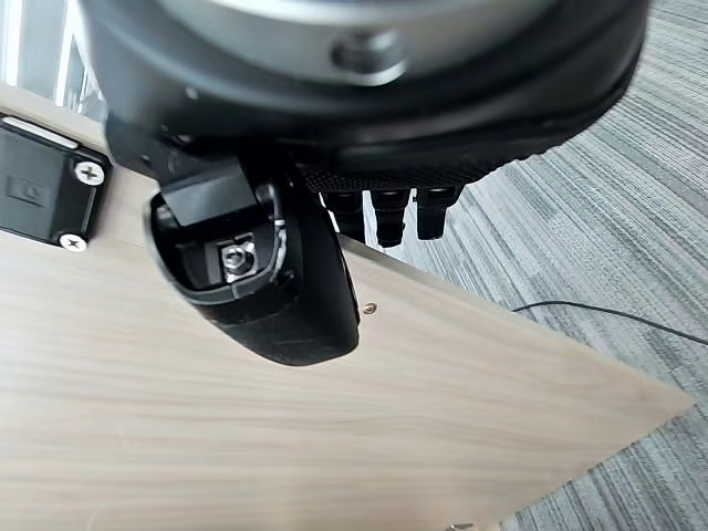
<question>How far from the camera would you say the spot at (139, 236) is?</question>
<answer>Estimated at 4.2 in.</answer>
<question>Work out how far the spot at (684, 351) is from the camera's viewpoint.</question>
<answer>It's about 20.5 in away.</answer>
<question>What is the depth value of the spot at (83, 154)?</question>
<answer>Depth: 3.4 in.</answer>
